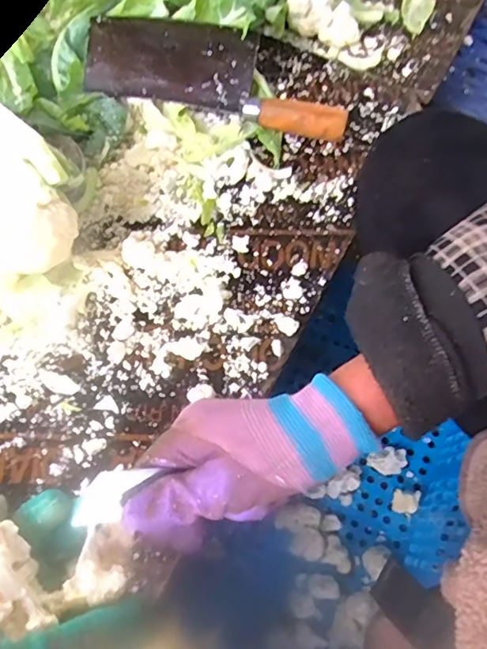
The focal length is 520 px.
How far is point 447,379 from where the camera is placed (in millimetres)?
294

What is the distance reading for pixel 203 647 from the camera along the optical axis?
659mm

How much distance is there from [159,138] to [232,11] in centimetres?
14.8

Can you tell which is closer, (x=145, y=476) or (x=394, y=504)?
(x=145, y=476)

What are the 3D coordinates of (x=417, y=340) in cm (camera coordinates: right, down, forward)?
(9.8, 0.9, 29.4)

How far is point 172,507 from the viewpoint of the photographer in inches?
11.35

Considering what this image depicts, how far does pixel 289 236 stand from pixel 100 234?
18.5cm

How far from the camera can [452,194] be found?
0.377m

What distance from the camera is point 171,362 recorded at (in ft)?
1.492

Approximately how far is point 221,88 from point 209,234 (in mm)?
160

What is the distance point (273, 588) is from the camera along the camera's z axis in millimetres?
703

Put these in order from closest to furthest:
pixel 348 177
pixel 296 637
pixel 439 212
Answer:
1. pixel 439 212
2. pixel 348 177
3. pixel 296 637

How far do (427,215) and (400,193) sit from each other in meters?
0.027

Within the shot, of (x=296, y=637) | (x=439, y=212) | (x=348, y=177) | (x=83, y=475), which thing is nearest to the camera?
(x=439, y=212)

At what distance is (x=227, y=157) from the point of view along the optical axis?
20.44 inches

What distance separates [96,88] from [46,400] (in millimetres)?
326

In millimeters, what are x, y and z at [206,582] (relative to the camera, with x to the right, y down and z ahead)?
(-49, 342, 691)

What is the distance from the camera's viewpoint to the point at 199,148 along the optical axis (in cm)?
52.5

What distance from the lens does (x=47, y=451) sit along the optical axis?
1.419ft

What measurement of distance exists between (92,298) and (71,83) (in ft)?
0.788

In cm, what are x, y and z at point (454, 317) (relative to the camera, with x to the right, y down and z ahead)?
(12.1, -0.4, 30.0)

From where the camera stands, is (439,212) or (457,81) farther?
(457,81)
